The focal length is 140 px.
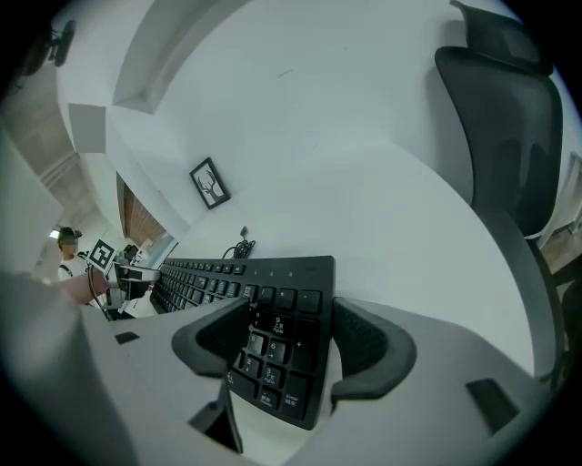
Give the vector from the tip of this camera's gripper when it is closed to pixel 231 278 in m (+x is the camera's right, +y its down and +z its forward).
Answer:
(-0.051, -0.005, 0.018)

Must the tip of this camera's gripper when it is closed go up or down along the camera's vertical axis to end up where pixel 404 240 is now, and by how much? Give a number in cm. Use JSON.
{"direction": "up", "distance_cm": 4.2}

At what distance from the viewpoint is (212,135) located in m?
0.419

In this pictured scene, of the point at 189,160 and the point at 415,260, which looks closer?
the point at 415,260

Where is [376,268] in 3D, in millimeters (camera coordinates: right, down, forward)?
(80, 37, 114)

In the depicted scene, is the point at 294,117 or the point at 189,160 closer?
the point at 294,117

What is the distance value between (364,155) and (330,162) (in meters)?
0.091

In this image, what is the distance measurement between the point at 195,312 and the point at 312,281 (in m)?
0.083

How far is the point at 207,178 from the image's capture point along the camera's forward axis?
53.6cm

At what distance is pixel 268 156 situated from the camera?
44.3cm

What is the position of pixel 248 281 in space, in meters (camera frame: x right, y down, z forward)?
(-0.038, 0.047, 0.116)

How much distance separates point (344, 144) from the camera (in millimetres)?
357

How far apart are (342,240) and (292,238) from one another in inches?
2.87

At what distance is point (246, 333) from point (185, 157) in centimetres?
75.1

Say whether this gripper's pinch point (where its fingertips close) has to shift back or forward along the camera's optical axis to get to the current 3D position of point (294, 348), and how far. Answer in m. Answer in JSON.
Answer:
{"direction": "back", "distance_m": 0.027}

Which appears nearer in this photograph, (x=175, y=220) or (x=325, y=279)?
(x=325, y=279)

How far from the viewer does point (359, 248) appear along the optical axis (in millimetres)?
137

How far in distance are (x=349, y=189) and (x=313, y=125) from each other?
26.6 centimetres

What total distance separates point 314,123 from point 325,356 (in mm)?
475

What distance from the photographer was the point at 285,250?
18.7 centimetres

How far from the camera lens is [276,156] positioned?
43.7 cm

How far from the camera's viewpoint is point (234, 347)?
7.8cm

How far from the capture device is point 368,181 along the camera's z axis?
0.213 m

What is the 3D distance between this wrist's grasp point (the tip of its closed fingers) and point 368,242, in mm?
104

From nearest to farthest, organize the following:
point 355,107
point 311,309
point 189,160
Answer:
point 311,309 < point 355,107 < point 189,160

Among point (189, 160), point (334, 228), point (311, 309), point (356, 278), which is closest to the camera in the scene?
point (311, 309)

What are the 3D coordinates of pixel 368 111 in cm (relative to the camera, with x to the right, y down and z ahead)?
(21.0, -31.8, 27.3)
